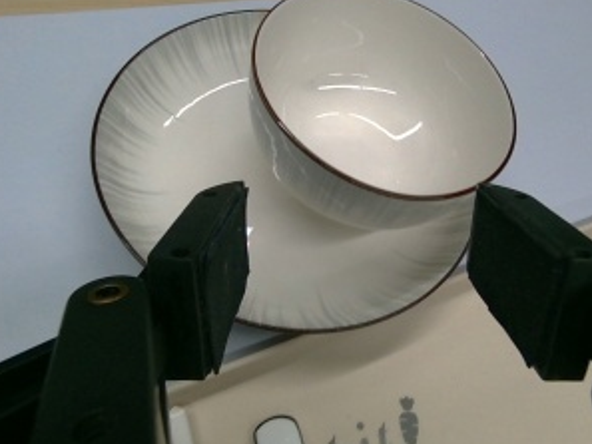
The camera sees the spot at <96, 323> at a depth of 2.6 inches.
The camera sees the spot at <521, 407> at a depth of 7.5 inches.
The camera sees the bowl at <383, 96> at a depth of 8.8 inches.
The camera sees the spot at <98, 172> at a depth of 7.1 inches.
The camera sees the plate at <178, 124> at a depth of 8.9 inches.
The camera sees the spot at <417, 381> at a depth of 7.4 inches.
